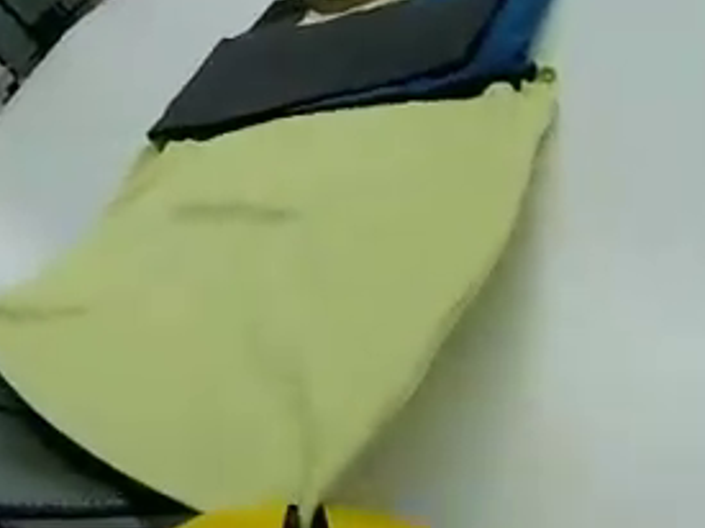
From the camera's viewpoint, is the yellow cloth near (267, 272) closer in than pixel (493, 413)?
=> no
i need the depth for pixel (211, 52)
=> I'd say 502 mm.
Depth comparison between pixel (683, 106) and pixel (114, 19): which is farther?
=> It's pixel (114, 19).
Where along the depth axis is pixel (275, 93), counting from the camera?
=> It's about 354 mm away.
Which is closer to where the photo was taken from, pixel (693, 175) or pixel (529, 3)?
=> Pixel (693, 175) is nearer the lens.
